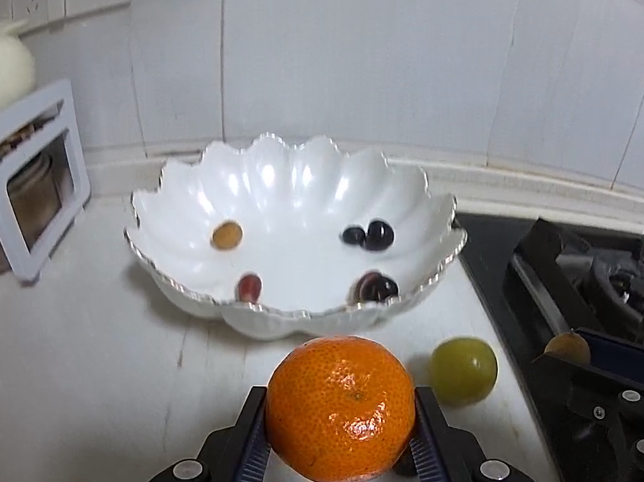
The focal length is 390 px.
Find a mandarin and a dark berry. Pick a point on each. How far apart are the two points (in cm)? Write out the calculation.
Mandarin: pixel (339, 396), depth ≈ 9.8 cm
Dark berry: pixel (378, 235), depth ≈ 36.1 cm
Gap in the image plane ≈ 8.9 cm
Depth gap = 36.1 - 9.8 = 26.3 cm
Distance = √(gap in the image plane² + depth gap²) = √(8.9² + 26.3²) = 27.8 cm
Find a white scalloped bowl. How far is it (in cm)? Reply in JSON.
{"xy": [293, 197], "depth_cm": 41.9}
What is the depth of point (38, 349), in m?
0.25
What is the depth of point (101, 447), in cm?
20.7
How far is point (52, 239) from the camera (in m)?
0.33
